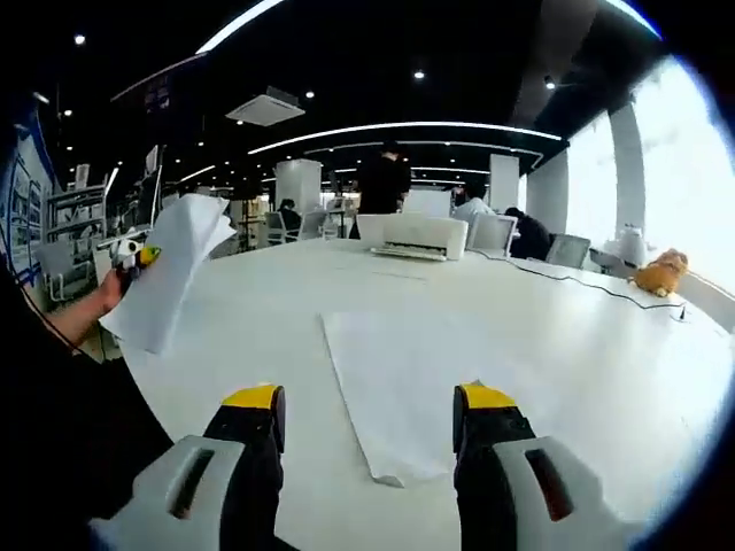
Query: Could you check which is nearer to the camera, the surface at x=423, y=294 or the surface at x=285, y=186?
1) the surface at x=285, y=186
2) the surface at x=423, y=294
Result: 2) the surface at x=423, y=294
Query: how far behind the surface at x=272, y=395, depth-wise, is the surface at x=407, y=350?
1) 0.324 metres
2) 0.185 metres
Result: 2) 0.185 metres
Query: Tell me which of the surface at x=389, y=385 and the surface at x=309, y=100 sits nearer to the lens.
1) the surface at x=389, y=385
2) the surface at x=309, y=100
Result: 1) the surface at x=389, y=385
